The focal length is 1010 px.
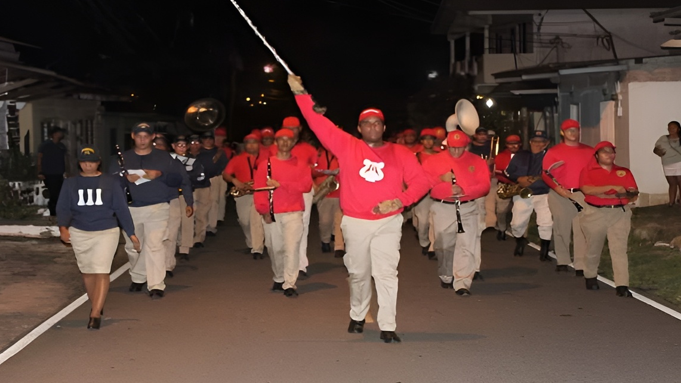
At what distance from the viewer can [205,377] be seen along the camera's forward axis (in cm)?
732

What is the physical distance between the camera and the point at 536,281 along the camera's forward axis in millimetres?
12358

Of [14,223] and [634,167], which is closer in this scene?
[14,223]

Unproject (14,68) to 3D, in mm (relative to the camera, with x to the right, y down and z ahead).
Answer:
(-6152, -2313, 19093)

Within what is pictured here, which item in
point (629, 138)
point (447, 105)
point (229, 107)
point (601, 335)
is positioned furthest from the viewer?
point (229, 107)

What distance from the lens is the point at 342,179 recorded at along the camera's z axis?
8.99 meters

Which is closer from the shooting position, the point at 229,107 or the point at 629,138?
the point at 629,138

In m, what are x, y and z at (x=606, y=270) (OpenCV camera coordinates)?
(3.59, 1.07, 13.50)

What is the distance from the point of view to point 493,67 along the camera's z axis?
133ft

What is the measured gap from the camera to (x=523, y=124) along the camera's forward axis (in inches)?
1536

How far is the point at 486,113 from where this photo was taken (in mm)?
36387

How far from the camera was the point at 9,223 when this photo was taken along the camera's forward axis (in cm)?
1862

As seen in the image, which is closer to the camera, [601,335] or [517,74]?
[601,335]

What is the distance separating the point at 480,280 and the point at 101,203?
512 centimetres

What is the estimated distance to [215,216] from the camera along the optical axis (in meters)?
18.9

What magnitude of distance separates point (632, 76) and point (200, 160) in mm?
10577

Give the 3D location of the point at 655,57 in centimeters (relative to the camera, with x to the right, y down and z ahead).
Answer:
(677, -288, 2149)

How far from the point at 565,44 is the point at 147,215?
28305 millimetres

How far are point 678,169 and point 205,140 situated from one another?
9.46 meters

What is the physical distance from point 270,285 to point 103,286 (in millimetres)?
3025

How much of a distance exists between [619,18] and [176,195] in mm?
28175

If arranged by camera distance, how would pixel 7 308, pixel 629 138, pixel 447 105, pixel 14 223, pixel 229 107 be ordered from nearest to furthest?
1. pixel 7 308
2. pixel 14 223
3. pixel 629 138
4. pixel 447 105
5. pixel 229 107

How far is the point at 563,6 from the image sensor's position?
35.8 m
